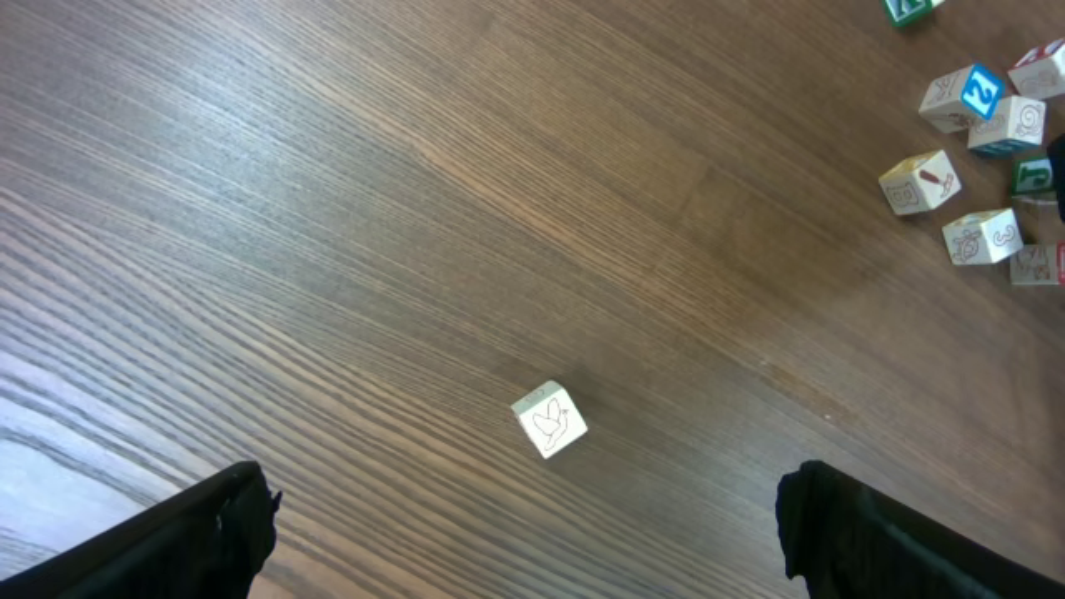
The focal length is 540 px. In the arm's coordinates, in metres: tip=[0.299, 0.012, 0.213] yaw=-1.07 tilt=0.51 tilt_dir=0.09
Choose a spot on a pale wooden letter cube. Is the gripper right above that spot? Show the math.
Pale wooden letter cube: pixel (919, 183)
Spot straight below the gripper: (447, 359)
Gap right in the picture ~ 0.307 m
Gap up in the picture ~ 0.115 m
Picture right, in the arm's axes = (cos(yaw), sin(yaw)) = (cos(-1.07), sin(-1.07)) = (0.480, -0.877)
Picture up, in the arm's axes = (-sin(yaw), cos(yaw)) = (0.877, 0.480)
Move = gap right * picture right + gap up * picture up = 0.307 * (0.480, -0.877) + 0.115 * (0.877, 0.480) = (0.248, -0.214) m
Goal = tip + move = (0.299, 0.012) + (0.248, -0.214) = (0.547, -0.202) m
Length of the move = sqrt(0.248**2 + (-0.214)**2) = 0.328 m
Lined up (within 0.02 m)? 0.328 >= 0.02, so no
